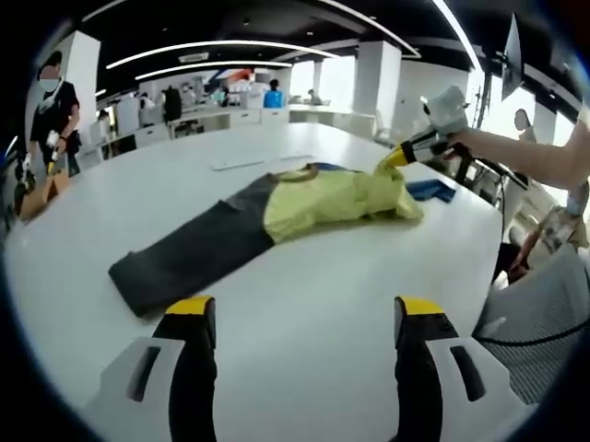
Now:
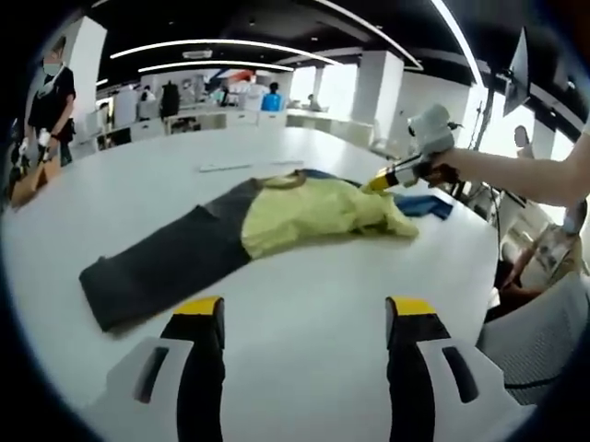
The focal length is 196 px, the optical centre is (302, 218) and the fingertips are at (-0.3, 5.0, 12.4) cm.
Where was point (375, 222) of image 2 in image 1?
[385, 209]
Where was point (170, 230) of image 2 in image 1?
[195, 224]
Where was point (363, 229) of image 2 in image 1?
[374, 215]
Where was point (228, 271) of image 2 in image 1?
[253, 255]
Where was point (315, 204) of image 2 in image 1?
[329, 194]
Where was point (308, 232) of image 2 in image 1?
[324, 219]
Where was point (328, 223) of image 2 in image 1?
[342, 210]
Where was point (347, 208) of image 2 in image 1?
[359, 196]
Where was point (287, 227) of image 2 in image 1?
[304, 215]
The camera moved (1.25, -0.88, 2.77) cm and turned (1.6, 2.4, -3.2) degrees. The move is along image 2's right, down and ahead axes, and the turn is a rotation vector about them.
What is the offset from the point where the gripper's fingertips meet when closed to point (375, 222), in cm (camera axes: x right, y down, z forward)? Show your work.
In image 1: (385, 209)
Lens distortion: small
Without the rotation = (385, 209) rotated by (-1.6, -2.4, 3.2) degrees = (376, 219)
Disparity in y = 219 - 222 = -3 px, too small to triangulate
Depth ≈ 29.2 cm
Right of the camera ≈ 11.4 cm
Down from the camera ≈ 0.6 cm
Offset = (right, down, depth) - fingertips = (11.4, 0.6, 29.2) - (-0.3, 5.0, 12.4) = (11.7, -4.4, 16.8) cm
Would closing now pinch that exact spot? no
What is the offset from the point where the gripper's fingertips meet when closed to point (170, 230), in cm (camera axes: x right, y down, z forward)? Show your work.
In image 1: (195, 224)
Lens distortion: too large to triangulate
Depth ≈ 23.5 cm
Right of the camera ≈ -19.1 cm
Down from the camera ≈ 1.8 cm
Offset = (right, down, depth) - fingertips = (-19.1, 1.8, 23.5) - (-0.3, 5.0, 12.4) = (-18.8, -3.2, 11.1) cm
Would closing now pinch that exact spot? no
